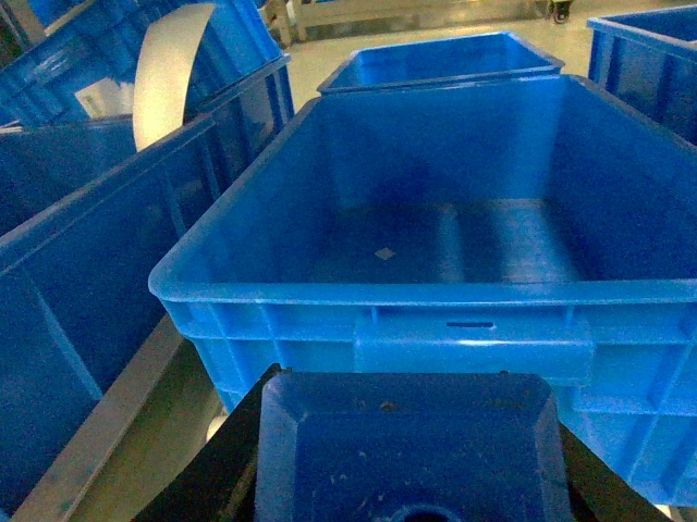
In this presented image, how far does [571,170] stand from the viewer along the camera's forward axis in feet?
1.62

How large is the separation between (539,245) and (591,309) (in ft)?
1.10

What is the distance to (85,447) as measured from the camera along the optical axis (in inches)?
12.55

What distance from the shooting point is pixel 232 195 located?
0.32 meters

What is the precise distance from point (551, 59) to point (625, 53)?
0.22 m

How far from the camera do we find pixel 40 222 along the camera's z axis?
1.005 ft

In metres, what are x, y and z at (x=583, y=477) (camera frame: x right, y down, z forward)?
(0.033, 0.030, 0.065)

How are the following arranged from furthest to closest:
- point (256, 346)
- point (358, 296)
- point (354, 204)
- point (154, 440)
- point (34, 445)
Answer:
point (354, 204) > point (154, 440) > point (34, 445) > point (256, 346) > point (358, 296)

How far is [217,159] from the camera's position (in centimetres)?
59.5

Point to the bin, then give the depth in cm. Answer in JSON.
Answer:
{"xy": [382, 253], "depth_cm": 52.5}

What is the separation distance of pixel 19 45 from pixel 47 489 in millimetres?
885

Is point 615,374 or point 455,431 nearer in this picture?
point 455,431

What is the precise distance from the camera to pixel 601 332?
0.19 m

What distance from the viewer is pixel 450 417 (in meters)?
0.06

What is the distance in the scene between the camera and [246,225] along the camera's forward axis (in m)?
0.32

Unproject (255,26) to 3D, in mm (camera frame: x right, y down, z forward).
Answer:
(-197, -473, 836)

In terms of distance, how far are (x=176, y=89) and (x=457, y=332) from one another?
468 millimetres
